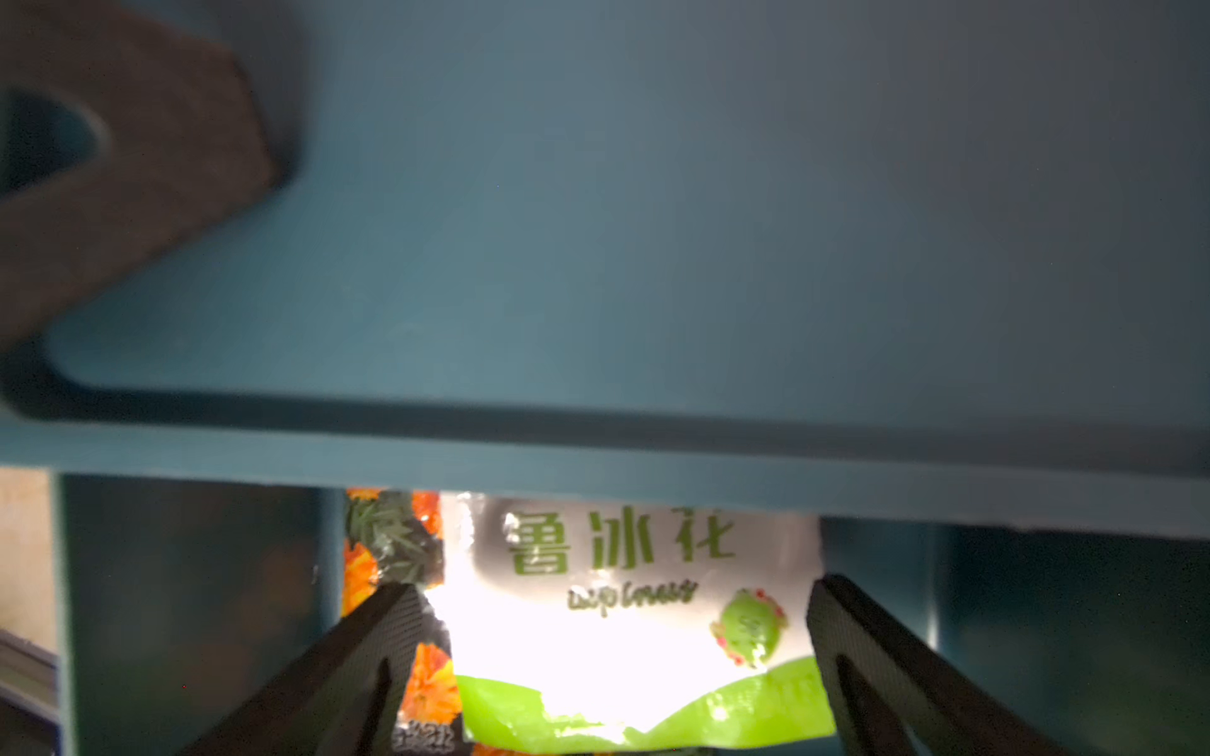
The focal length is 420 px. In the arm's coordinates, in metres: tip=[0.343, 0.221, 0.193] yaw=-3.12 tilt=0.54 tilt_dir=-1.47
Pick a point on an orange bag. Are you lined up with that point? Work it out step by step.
Orange bag: pixel (426, 687)
Where the gripper would land: (614, 571)
Gap right in the picture: about -0.056 m
Gap up in the picture: about -0.035 m
Picture right, in the arm's axes = (cos(yaw), sin(yaw)) = (cos(-3.12), sin(-3.12)) = (-1.000, -0.022)
Picture up, in the arm's axes = (-sin(yaw), cos(yaw)) = (0.022, -1.000)
Move = gap right * picture right + gap up * picture up = -0.056 * (-1.000, -0.022) + (-0.035) * (0.022, -1.000) = (0.055, 0.036) m
Target = tip + move = (0.343, 0.221) + (0.055, 0.036) = (0.398, 0.257) m
Length of the move = sqrt(0.055^2 + 0.036^2) = 0.066 m
Lined up (within 0.02 m)? 0.066 >= 0.02, so no
